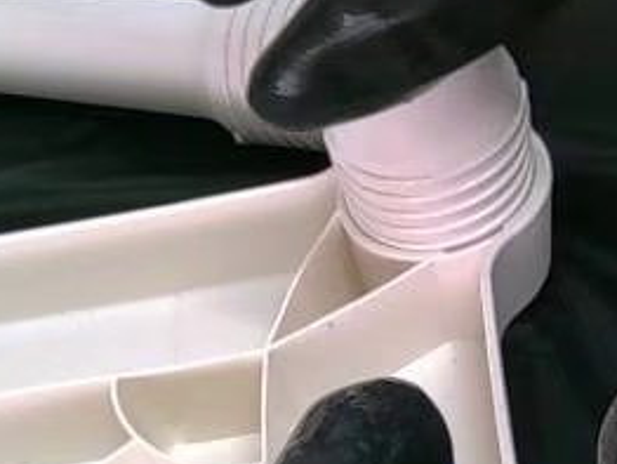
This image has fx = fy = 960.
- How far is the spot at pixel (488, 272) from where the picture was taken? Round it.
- 22 centimeters.
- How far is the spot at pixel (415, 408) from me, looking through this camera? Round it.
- 9 centimeters.
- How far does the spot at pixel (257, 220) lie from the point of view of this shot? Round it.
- 26 centimeters.
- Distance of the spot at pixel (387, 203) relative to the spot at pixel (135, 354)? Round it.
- 8 centimeters.
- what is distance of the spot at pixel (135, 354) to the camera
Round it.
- 26 centimeters.
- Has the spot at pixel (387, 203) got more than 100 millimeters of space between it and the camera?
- Yes.
